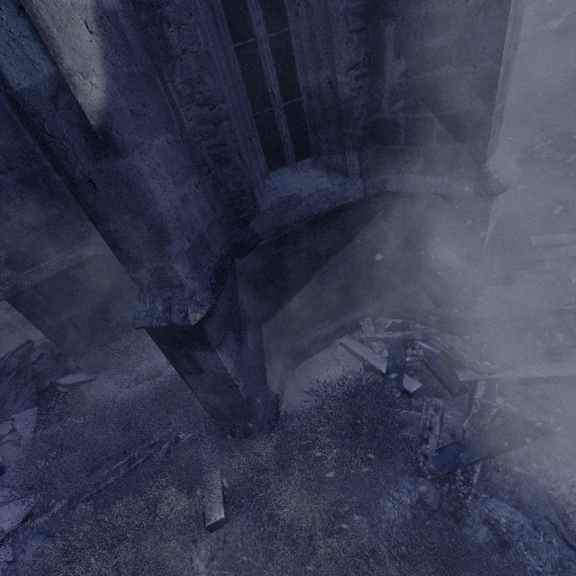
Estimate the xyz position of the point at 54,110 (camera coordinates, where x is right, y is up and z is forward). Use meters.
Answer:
(-1.43, 1.09, 1.77)

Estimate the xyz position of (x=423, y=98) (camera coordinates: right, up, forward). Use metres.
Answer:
(1.43, 2.00, 3.04)

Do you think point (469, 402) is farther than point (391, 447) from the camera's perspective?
Yes

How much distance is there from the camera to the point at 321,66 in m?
3.10

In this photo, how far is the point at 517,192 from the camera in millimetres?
6949

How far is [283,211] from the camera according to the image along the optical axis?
3.51 meters

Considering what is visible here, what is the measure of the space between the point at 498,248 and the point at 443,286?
2.17m

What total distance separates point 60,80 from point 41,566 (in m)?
4.74

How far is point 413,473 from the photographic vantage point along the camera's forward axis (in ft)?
10.3

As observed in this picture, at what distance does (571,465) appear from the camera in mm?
2850

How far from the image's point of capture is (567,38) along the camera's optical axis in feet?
29.6

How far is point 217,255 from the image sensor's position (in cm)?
310

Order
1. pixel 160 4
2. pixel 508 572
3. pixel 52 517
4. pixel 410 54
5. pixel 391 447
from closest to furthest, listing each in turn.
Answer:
pixel 160 4 < pixel 508 572 < pixel 410 54 < pixel 391 447 < pixel 52 517

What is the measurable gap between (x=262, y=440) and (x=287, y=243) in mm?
2426

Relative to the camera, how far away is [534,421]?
10.3ft

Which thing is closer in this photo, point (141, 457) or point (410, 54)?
point (410, 54)

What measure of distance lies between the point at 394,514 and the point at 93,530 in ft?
10.6

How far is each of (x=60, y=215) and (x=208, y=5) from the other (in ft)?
11.3

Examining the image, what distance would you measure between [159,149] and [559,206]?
708cm

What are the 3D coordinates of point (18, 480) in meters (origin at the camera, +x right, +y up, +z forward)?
(-3.73, -2.66, 3.98)

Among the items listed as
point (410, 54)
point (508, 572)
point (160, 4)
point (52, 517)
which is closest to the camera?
point (160, 4)

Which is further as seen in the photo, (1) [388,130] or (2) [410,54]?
(1) [388,130]

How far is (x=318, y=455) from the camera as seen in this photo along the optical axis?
3.37 meters
